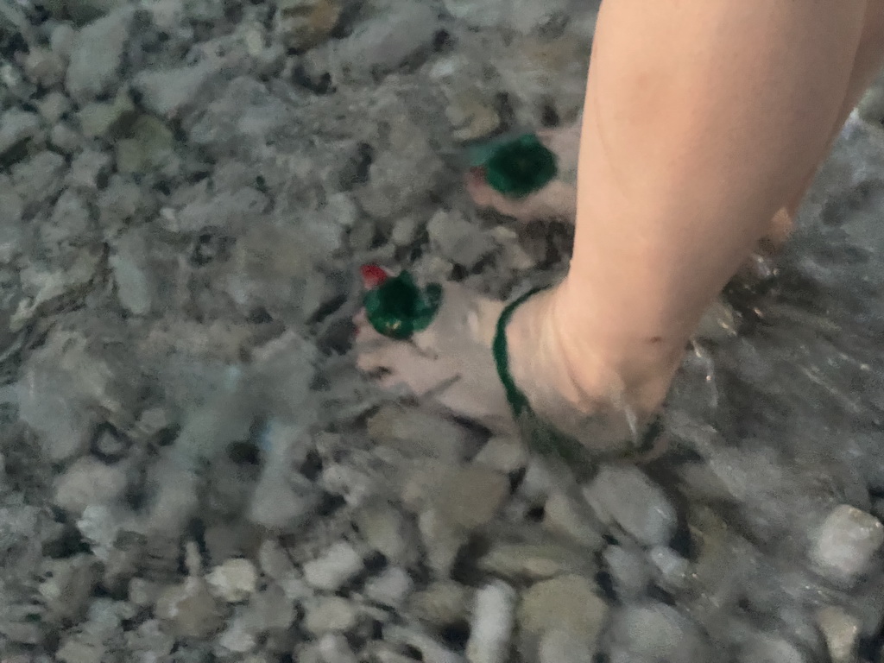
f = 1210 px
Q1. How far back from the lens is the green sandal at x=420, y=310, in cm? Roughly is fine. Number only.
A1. 87

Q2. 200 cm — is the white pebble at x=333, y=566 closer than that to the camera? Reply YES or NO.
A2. YES

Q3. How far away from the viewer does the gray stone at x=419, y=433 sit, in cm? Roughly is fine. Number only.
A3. 85

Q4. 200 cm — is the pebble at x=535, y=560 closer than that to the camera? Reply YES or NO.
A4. YES

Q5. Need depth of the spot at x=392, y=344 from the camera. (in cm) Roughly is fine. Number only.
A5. 87

